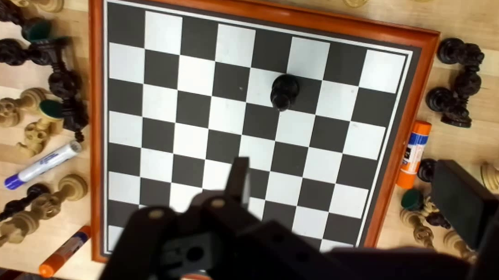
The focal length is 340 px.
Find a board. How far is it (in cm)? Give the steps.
Pixel: (194, 138)
Opposite edges: (92, 117), (414, 114)
Span in pixels = √((414 - 92)² + (117 - 114)²) = 322 px
Physical span ≈ 37.8 cm
Distance from the camera = focal length · physical span / span in pixels = 340 · 37.8 / 322 = 39.9 cm
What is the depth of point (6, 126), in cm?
41.9
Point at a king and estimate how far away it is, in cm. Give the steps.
Pixel: (285, 91)
Opposite edges: (271, 90), (298, 95)
Span in pixels = √((298 - 271)² + (95 - 90)²) = 27 px
Physical span ≈ 3.0 cm
Distance from the camera = focal length · physical span / span in pixels = 340 · 3.0 / 27 = 37.8 cm
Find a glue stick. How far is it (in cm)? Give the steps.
Pixel: (413, 153)
Opposite edges: (402, 188), (424, 121)
Span in pixels = √((424 - 402)² + (188 - 121)²) = 71 px
Physical span ≈ 8.3 cm
Distance from the camera = focal length · physical span / span in pixels = 340 · 8.3 / 71 = 39.7 cm
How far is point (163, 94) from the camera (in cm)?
38.6
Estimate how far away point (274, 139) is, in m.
0.393
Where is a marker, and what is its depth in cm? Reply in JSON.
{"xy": [42, 165], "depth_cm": 43.1}
